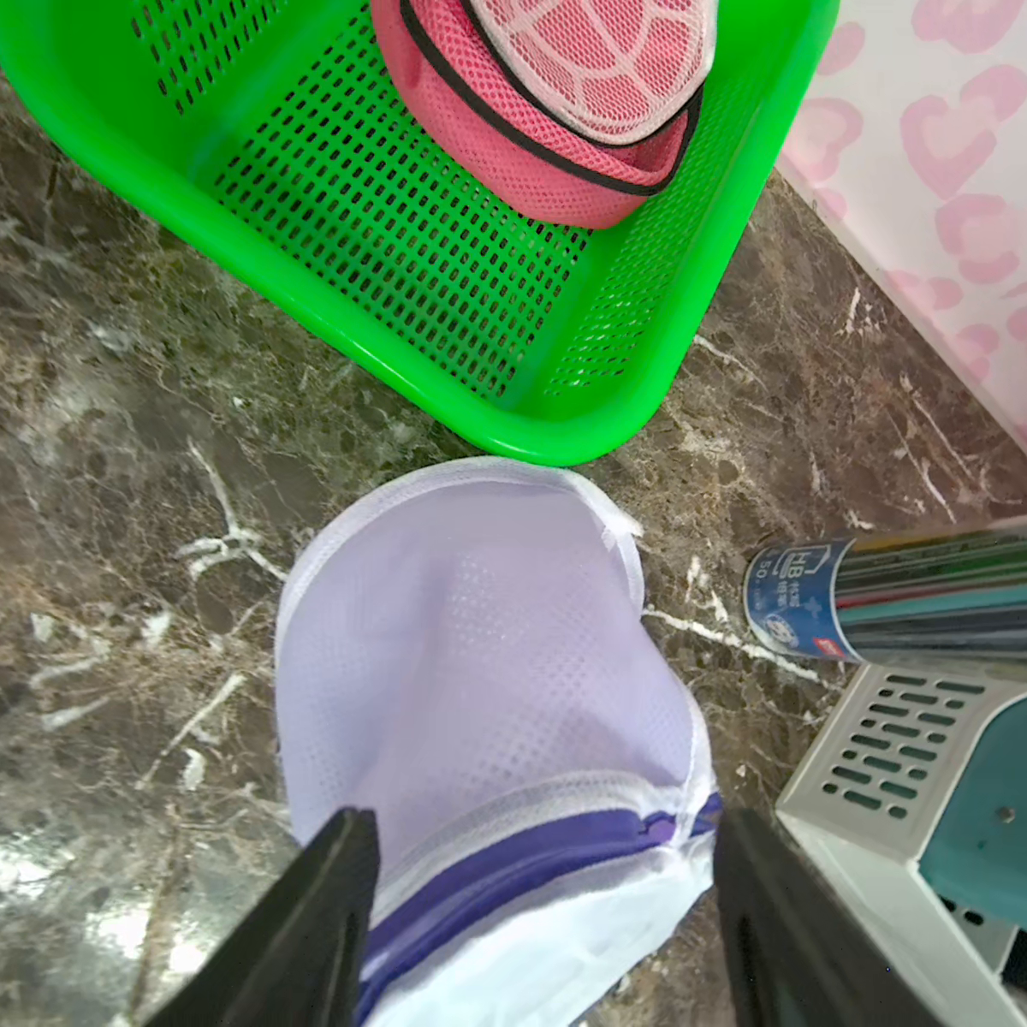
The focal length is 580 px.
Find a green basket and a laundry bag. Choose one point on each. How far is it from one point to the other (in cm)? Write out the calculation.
Green basket: pixel (231, 112), depth ≈ 28.2 cm
Laundry bag: pixel (567, 180), depth ≈ 32.2 cm
Difference in the image plane ≈ 16.6 cm
Depth difference = 32.2 - 28.2 = 4.0 cm
Total distance = sqrt(difference in the image plane^2 + depth difference^2) = sqrt(16.6^2 + 4.0^2) = 17.1 cm
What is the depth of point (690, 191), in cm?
31.2
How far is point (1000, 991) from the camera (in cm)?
27.1
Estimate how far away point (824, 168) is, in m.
0.435
